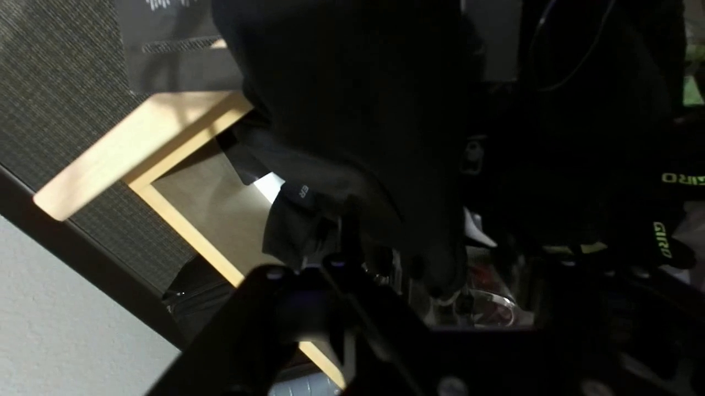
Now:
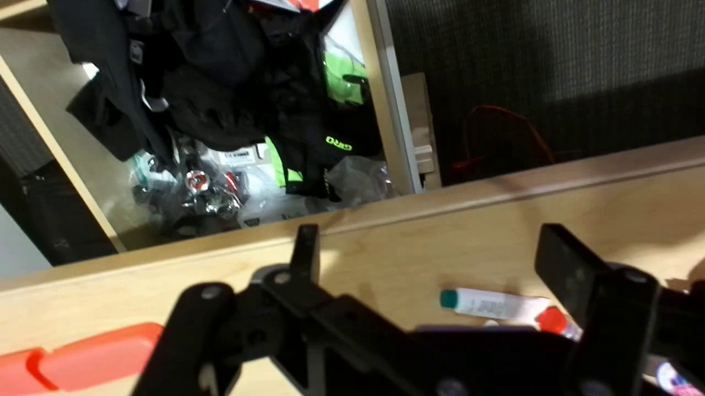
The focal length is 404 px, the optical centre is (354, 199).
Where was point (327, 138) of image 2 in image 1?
[668, 176]
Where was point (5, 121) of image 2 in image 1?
[129, 244]
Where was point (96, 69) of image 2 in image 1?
[273, 183]
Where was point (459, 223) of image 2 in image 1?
out of view
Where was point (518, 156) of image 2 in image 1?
out of view
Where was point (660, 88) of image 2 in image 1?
out of view
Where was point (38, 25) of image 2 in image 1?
[202, 154]
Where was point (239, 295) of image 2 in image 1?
on the gripper
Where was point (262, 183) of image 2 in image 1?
hidden
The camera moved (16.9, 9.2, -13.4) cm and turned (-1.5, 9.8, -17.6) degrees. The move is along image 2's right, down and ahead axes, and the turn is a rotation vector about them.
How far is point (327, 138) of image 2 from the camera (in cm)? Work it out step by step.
Same point in image 1: (668, 176)
Lens distortion: small
Without the rotation = (668, 176) rotated by (1.5, -9.8, 17.6) degrees = (565, 245)
Shift in x = 565 − 327 = 238 px
Pixels from centre = 565 − 354 = 211 px
Depth = (focal length × move right − pixels from centre × move ahead) ÷ shift = (404 × 16.9 − 211 × (-13.4)) ÷ 238 = (6827.6 − (-2827.4)) ÷ 238 = 9655 ÷ 238 = 40.6 cm
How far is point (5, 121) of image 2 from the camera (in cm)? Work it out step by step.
Same point in image 1: (129, 244)
Lens distortion: small
Without the rotation = (129, 244) rotated by (1.5, -9.8, 17.6) degrees = (27, 148)
Shift in y = 148 − 121 = 27 px
Pixels from centre = 148 − 199 = -51 px
Depth = (focal length × move down − pixels from centre × move ahead) ÷ shift = (404 × 9.2 − (-51) × (-13.4)) ÷ 27 = (3716.8 − 683.4) ÷ 27 = 3033.4 ÷ 27 = 112.3 cm
